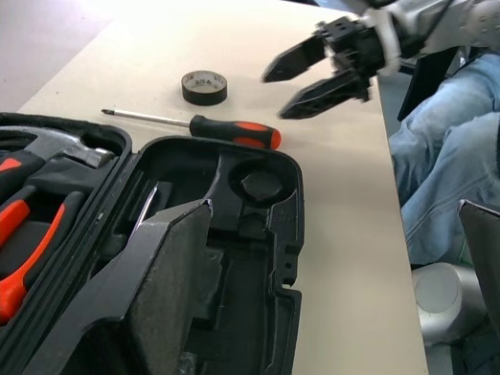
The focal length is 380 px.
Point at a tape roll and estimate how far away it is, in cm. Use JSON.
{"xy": [205, 87], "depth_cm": 43.0}
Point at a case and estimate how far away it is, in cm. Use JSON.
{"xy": [165, 319], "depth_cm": 7.2}
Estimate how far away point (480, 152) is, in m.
0.83
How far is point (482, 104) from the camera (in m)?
0.97
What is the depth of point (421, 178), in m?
1.01
